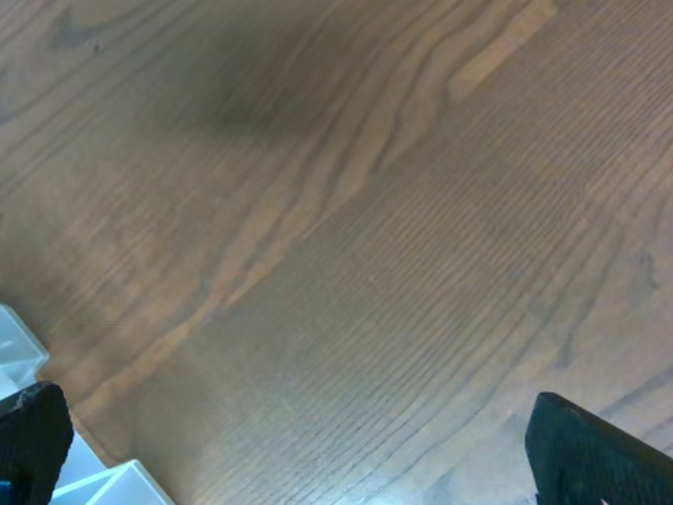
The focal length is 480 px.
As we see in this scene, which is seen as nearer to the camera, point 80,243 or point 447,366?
point 447,366

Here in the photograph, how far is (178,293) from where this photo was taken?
13.72 inches

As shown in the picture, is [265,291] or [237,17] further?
[237,17]

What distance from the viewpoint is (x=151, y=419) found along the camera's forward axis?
0.338 metres

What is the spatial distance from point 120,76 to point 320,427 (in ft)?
1.027

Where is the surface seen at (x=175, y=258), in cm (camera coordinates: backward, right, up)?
(-35.2, -12.2, -0.4)

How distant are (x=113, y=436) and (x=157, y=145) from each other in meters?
0.222

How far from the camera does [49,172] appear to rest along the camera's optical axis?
367 millimetres

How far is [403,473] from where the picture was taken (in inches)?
12.76

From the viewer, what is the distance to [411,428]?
327 millimetres

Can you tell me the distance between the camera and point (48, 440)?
0.087 metres

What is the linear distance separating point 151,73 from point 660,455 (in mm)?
397

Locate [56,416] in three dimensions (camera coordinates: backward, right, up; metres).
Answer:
(-0.090, -0.056, -0.033)

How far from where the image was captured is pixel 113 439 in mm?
338

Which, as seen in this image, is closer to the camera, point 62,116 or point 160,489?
point 160,489

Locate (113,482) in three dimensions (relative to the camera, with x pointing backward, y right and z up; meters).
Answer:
(-0.330, -0.161, -0.166)

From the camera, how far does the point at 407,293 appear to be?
0.339 m

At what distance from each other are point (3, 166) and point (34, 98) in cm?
6.2

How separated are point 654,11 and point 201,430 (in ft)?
1.418

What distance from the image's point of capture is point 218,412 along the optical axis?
33.6 centimetres

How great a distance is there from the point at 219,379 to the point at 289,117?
0.200 metres
